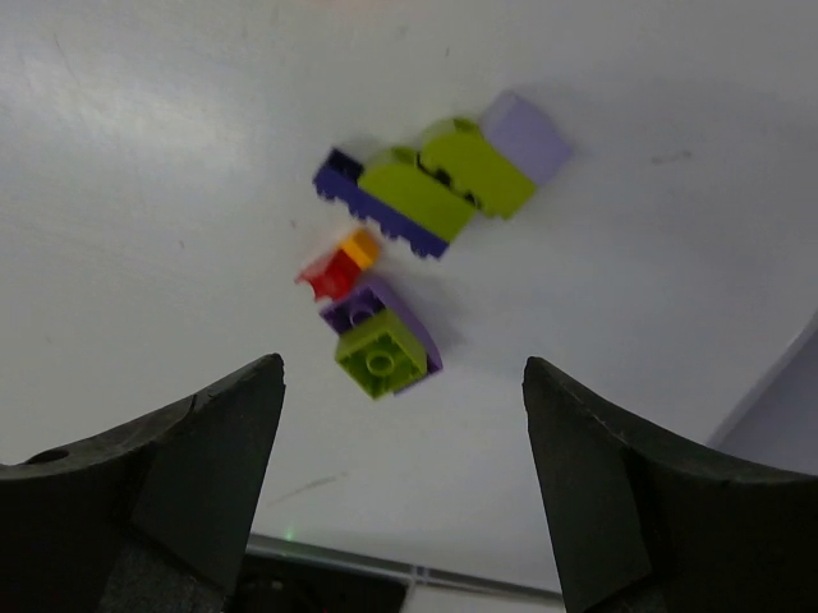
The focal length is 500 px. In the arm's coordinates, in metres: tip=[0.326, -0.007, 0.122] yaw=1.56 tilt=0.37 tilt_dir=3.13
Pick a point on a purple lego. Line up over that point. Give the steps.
Purple lego: pixel (515, 127)
Where the gripper would land: (409, 254)
Error right in the image ≈ 0.042 m
Error up in the image ≈ 0.053 m
Image right, in the arm's axes = (cos(yaw), sin(yaw)) = (cos(1.56), sin(1.56)) = (0.011, 1.000)
Image up, in the arm's axes = (-sin(yaw), cos(yaw)) = (-1.000, 0.011)
Move = error right × image right + error up × image up = 0.042 × (0.011, 1.000) + 0.053 × (-1.000, 0.011) = (-0.053, 0.043) m
Target = tip + move = (0.326, -0.007) + (-0.053, 0.043) = (0.273, 0.036) m
Length of the move = √((-0.053)² + 0.043²) = 0.068 m
Lined up before moving (within 0.02 m)? 0.068 ≥ 0.02, so no
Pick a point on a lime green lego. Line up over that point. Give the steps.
Lime green lego: pixel (378, 351)
Where the gripper would land: (409, 254)
Error right in the image ≈ -0.015 m
Error up in the image ≈ -0.042 m
Image right, in the arm's axes = (cos(yaw), sin(yaw)) = (cos(1.56), sin(1.56)) = (0.011, 1.000)
Image up, in the arm's axes = (-sin(yaw), cos(yaw)) = (-1.000, 0.011)
Move = error right × image right + error up × image up = -0.015 × (0.011, 1.000) + (-0.042) × (-1.000, 0.011) = (0.042, -0.015) m
Target = tip + move = (0.326, -0.007) + (0.042, -0.015) = (0.368, -0.022) m
Length of the move = √(0.042² + (-0.015)²) = 0.045 m
Lined up before moving (within 0.02 m)? 0.045 ≥ 0.02, so no
